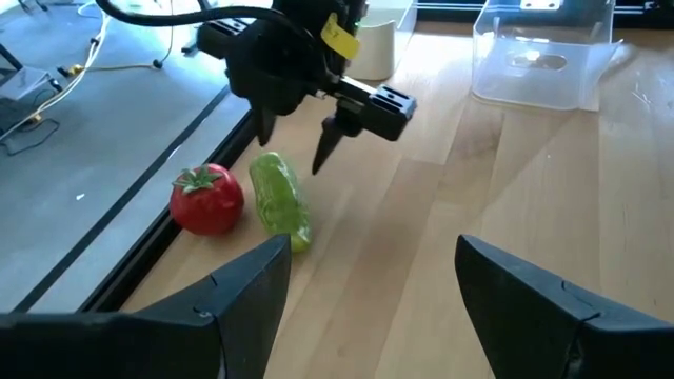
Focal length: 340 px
> Is the robot hand farther right than the red tomato located at (206, 196)?
A: No B: Yes
B
> Alignment check: must the green pod move left or right in the picture to be in line with the fixed gripper?
A: right B: left
A
